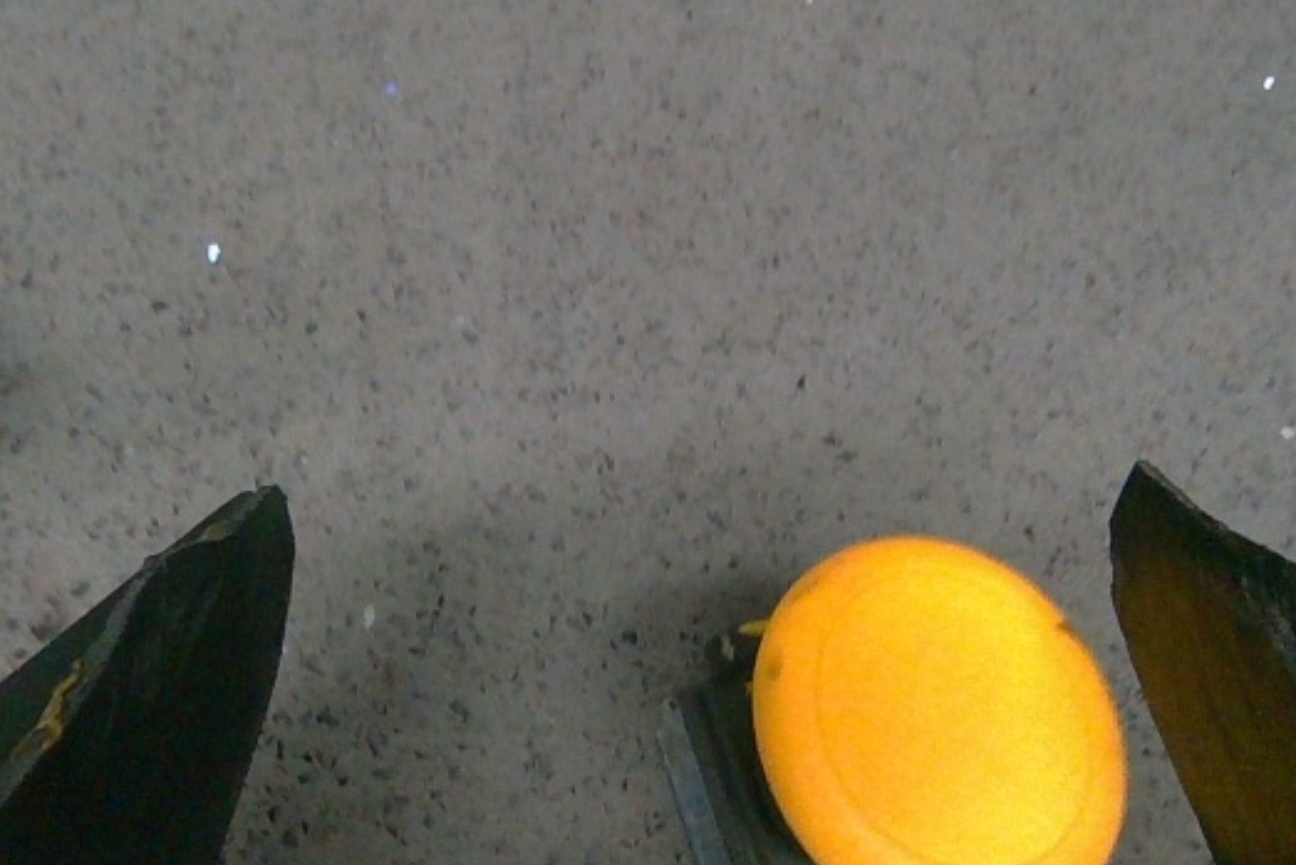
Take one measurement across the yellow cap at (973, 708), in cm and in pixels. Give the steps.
Real span ≈ 4.1 cm
Endpoints: (752, 708), (1116, 708)
Apparent span = 1116 - 752 = 364 px
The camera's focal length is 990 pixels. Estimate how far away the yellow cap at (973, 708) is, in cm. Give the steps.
Depth = focal length · real span / apparent span = 990 · 4.1 / 364 = 11.2 cm
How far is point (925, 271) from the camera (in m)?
0.23
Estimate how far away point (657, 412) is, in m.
0.20
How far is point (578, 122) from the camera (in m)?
0.25
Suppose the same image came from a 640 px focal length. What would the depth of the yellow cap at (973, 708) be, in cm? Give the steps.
Depth = focal length · real span / apparent span = 640 · 4.1 / 364 = 7.2 cm
